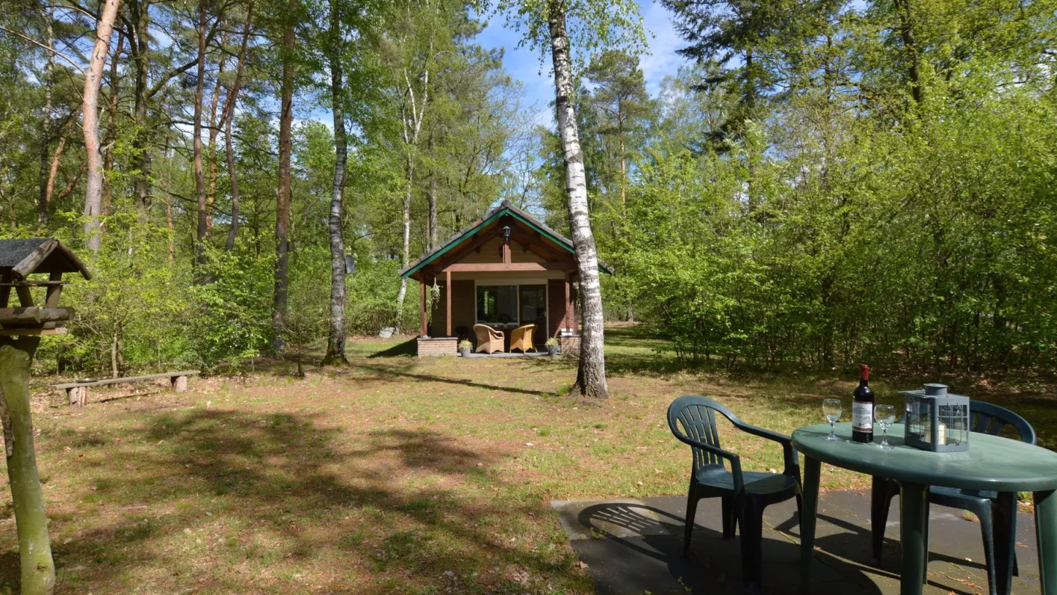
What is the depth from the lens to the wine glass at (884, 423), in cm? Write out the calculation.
Edges: (885, 404), (885, 448)
Physical span across the view ~ 24.8 cm
Span in pixels = 448 - 404 = 44 px
Focal length ~ 490 px
Depth = focal length * physical span / span in pixels = 490 * 24.8 / 44 = 276.2 cm
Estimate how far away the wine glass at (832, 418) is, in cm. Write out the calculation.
Edges: (831, 398), (831, 440)
Physical span across the view ~ 23.2 cm
Span in pixels = 440 - 398 = 42 px
Depth = focal length * physical span / span in pixels = 490 * 23.2 / 42 = 270.7 cm
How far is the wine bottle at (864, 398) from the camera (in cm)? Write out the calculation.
Edges: (864, 363), (861, 442)
Physical span across the view ~ 40.4 cm
Span in pixels = sqrt((864 - 861)**2 + (442 - 363)**2) = 79 px
Depth = focal length * physical span / span in pixels = 490 * 40.4 / 79 = 250.6 cm
